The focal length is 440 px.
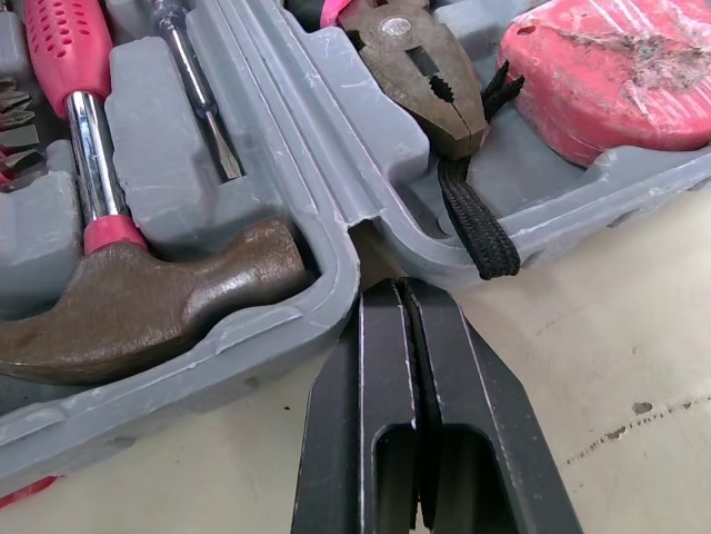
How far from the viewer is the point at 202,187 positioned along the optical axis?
0.344 feet

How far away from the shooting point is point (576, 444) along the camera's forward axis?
89mm

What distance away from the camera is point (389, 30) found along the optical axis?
12.4 cm

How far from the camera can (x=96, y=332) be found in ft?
0.276

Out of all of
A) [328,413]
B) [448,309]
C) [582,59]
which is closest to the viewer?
[328,413]

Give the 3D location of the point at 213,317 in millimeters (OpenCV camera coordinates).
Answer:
(-29, 11, 88)

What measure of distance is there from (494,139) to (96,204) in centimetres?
10.3

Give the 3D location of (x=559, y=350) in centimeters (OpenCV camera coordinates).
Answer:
(4.6, 1.9, 9.7)

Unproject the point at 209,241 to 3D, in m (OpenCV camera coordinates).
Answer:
(-0.035, -0.005, 0.102)

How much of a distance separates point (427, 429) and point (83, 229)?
9.1cm

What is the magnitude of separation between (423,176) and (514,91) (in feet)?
0.126

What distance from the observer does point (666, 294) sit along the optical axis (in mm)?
101

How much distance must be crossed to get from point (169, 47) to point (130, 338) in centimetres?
9.2

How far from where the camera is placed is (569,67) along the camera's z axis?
0.363ft

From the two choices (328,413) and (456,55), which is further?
(456,55)

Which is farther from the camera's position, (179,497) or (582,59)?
(582,59)

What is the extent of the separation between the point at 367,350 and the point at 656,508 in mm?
67

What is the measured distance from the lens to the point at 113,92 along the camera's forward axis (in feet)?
0.382

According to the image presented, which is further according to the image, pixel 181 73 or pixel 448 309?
pixel 181 73

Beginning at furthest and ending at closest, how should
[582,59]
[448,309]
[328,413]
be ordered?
[582,59]
[448,309]
[328,413]

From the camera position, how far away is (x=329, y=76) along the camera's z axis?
11.7 centimetres

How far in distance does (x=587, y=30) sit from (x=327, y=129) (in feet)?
0.247

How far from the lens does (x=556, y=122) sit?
0.364ft
